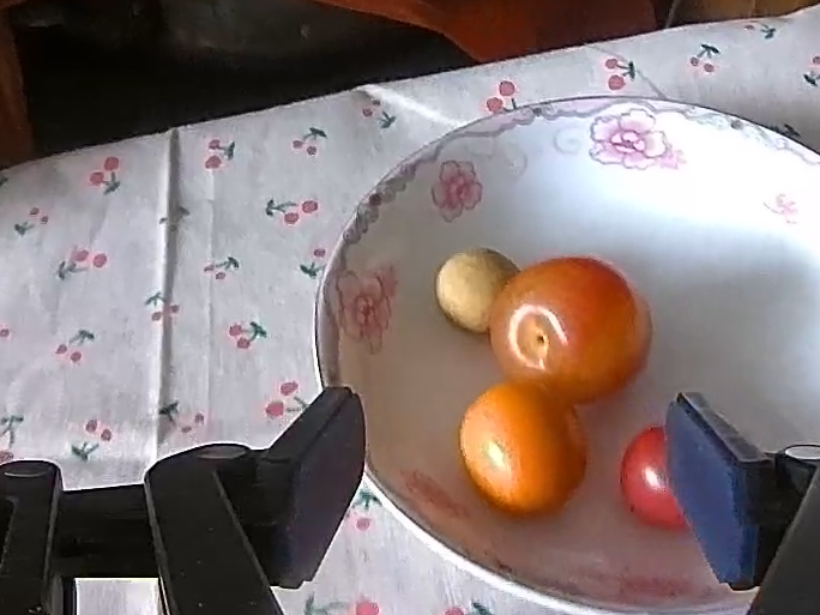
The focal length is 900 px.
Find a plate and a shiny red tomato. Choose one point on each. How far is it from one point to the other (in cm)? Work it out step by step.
Plate: at (799, 306), depth ≈ 27.6 cm
Shiny red tomato: at (566, 323), depth ≈ 22.9 cm
Difference in the image plane ≈ 7.7 cm
Depth difference = 27.6 − 22.9 = 4.7 cm
Total distance = √(difference in the image plane² + depth difference²) = √(7.7² + 4.7²) = 9.0 cm
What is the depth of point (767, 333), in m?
0.271
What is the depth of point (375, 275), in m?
0.261
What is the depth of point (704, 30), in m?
0.354
